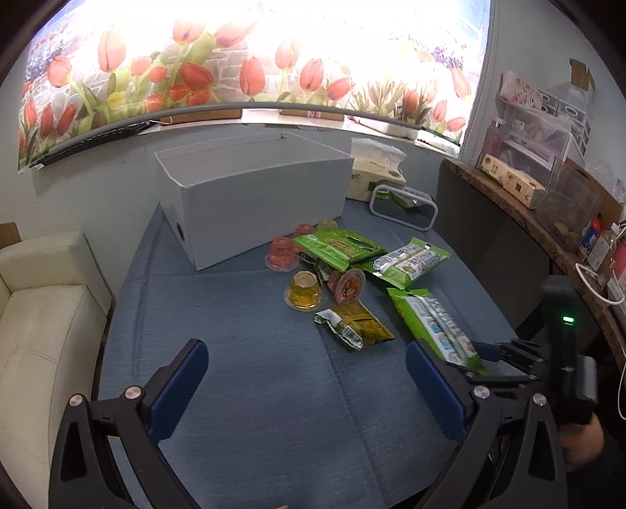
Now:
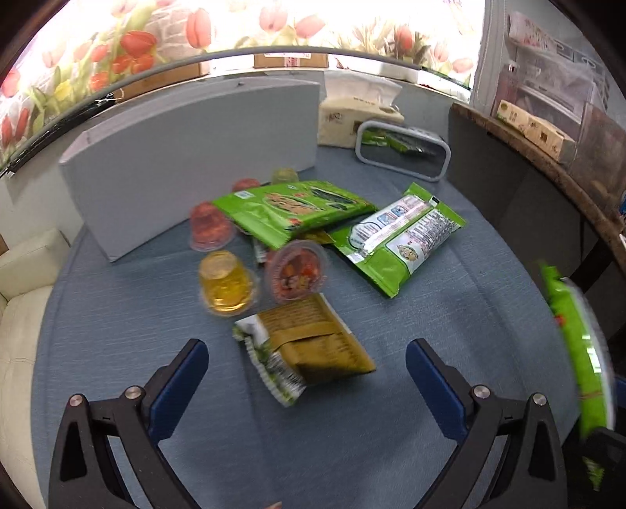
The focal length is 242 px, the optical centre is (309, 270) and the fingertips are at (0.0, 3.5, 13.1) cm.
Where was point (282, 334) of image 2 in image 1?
[349, 317]
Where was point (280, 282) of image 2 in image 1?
[342, 291]
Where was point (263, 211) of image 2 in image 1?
[329, 249]
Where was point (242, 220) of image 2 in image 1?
[318, 253]
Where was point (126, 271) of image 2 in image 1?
[214, 278]
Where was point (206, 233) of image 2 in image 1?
[281, 259]
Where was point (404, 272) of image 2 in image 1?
[407, 278]
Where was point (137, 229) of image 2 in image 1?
[223, 249]
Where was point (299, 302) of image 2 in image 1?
[350, 303]
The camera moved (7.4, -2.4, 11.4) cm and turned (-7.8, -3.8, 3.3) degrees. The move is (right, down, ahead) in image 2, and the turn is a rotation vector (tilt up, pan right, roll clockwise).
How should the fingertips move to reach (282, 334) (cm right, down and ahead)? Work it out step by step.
Match in image 1: (349, 317)
Lens distortion: small
Without the rotation = (349, 317) rotated by (7.8, 3.8, -3.3) degrees = (367, 281)
Parallax in x = 367 - 282 = 85 px
Pixels from centre = 367 - 309 = 58 px
Depth = (focal length * move right - pixels from centre * move ahead) / parallax = (242 * 7.4 - 58 * 11.4) / 85 = (1790.8 - 661.2) / 85 = 1129.6 / 85 = 13.3 cm
Right of the camera = (x - centre x) * depth / focal length = (282 - 309) * 13.3 / 242 = -1.5 cm
Down from the camera = (y - centre y) * depth / focal length = (334 - 270) * 13.3 / 242 = 3.5 cm
From the fingertips = (right, down, depth) - fingertips = (-1.5, 3.5, 13.3) - (0.0, 3.5, 13.1) = (-1.5, 0.0, 0.2) cm
Is that point where the fingertips would close? yes
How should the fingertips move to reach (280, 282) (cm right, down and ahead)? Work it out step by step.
Match in image 1: (342, 291)
Lens distortion: small
Without the rotation = (342, 291) rotated by (7.8, 3.8, -3.3) degrees = (359, 256)
Parallax in x = 359 - 280 = 79 px
Pixels from centre = 359 - 309 = 50 px
Depth = (focal length * move right - pixels from centre * move ahead) / parallax = (242 * 7.4 - 50 * 11.4) / 79 = (1790.8 - 570) / 79 = 1220.8 / 79 = 15.5 cm
Right of the camera = (x - centre x) * depth / focal length = (280 - 309) * 15.5 / 242 = -1.9 cm
Down from the camera = (y - centre y) * depth / focal length = (282 - 270) * 15.5 / 242 = 0.8 cm
From the fingertips = (right, down, depth) - fingertips = (-1.9, 0.8, 15.5) - (0.0, 3.5, 13.1) = (-1.9, -2.7, 2.4) cm
Is that point where the fingertips would close? no
